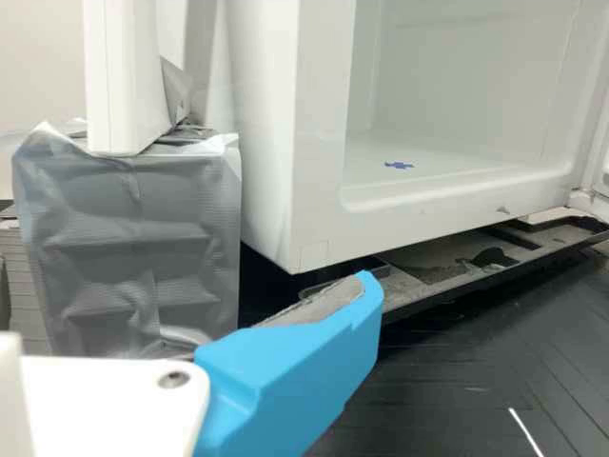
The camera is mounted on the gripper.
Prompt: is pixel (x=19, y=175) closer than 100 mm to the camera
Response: No.

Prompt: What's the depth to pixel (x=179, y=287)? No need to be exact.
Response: 195 mm.

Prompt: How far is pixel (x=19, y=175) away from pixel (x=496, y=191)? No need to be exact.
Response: 273 mm.

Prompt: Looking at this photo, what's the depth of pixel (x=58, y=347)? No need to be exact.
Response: 194 mm.

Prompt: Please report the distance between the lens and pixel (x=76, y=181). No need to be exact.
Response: 174 mm.

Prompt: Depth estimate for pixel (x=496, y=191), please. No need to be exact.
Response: 289 mm.

